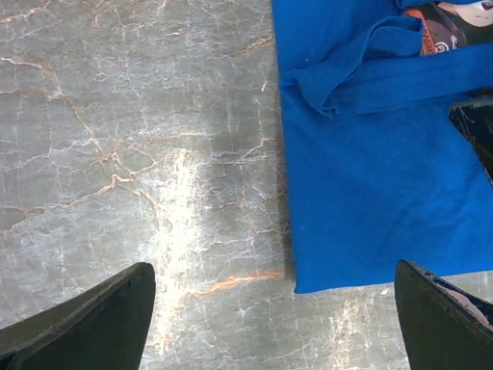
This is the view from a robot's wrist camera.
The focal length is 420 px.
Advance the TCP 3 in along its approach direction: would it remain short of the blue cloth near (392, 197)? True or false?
true
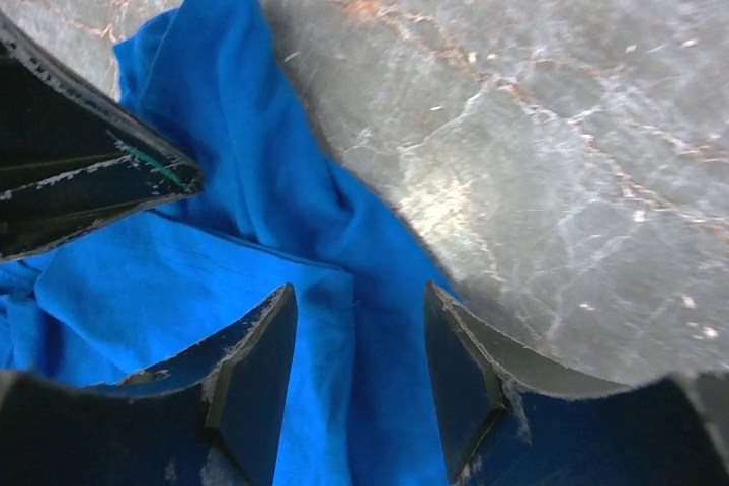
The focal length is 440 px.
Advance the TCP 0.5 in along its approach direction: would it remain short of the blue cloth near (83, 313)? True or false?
true
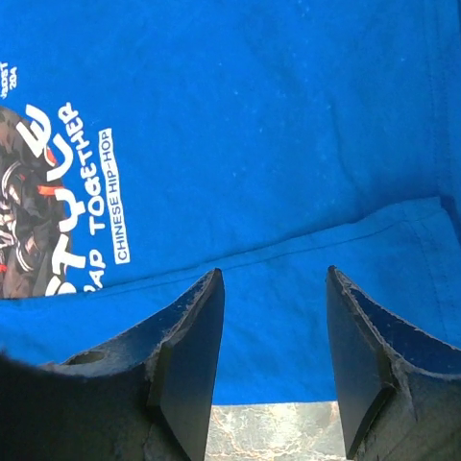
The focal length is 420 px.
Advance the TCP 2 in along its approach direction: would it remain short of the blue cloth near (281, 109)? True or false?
true
